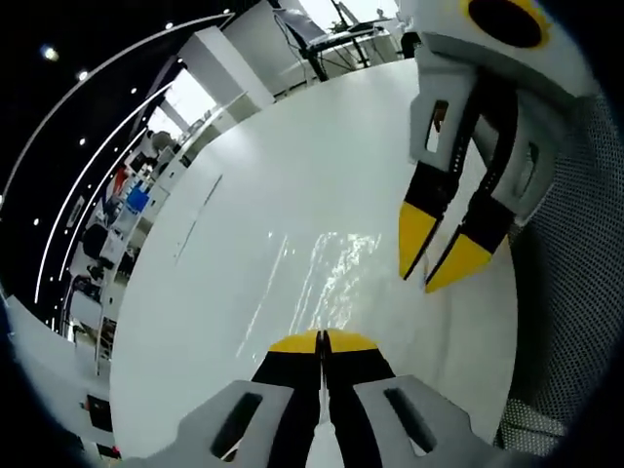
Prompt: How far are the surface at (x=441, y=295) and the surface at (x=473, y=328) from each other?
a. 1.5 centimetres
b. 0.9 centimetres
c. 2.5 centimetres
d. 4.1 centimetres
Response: d

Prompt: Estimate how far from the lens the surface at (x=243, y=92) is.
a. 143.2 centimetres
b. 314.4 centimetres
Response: b

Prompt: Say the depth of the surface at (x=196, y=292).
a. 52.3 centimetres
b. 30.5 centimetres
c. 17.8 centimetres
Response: b

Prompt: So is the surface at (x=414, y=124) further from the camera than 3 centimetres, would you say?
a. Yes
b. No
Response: a

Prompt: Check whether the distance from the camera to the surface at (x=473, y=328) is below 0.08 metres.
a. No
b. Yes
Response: a

